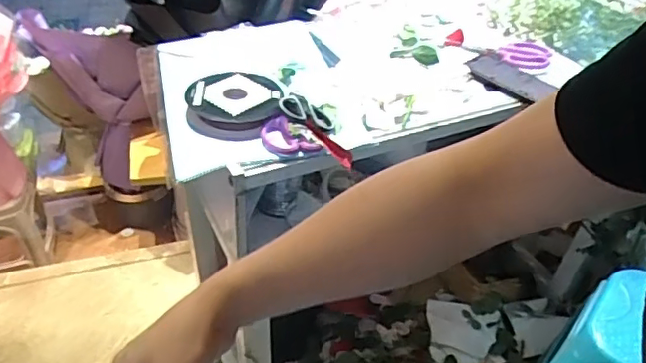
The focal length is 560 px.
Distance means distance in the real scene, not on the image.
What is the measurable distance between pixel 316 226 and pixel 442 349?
3.610 feet

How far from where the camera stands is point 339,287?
1.322ft

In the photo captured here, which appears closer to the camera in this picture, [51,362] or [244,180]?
[244,180]

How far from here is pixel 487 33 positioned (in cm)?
112.1

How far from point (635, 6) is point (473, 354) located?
85.8 centimetres

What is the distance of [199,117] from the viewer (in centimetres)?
78.4

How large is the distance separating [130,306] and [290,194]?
82.0 cm

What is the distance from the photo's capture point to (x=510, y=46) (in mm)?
1059

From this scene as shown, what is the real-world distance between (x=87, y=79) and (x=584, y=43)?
4.015 ft

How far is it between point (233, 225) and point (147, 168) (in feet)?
2.684

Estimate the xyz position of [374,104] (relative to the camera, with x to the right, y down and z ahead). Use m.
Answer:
(0.079, -0.118, 0.866)

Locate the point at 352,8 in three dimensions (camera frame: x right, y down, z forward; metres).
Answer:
(0.078, -0.458, 1.483)

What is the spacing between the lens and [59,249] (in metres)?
1.766

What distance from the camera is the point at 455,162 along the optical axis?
0.368 m

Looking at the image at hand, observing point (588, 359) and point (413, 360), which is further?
point (413, 360)

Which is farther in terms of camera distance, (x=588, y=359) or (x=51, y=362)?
(x=51, y=362)

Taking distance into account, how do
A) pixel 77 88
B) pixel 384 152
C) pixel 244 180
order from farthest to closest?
pixel 77 88 > pixel 384 152 > pixel 244 180

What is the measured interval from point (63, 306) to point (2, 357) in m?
0.181

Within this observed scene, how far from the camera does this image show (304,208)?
89.6 cm

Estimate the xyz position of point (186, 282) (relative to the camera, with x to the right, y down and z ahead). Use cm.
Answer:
(-39.2, 29.1, 158.8)

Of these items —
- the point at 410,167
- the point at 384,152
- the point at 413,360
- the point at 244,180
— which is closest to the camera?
the point at 410,167

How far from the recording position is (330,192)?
94.9 centimetres

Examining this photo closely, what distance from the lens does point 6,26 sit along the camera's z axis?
1.385 meters
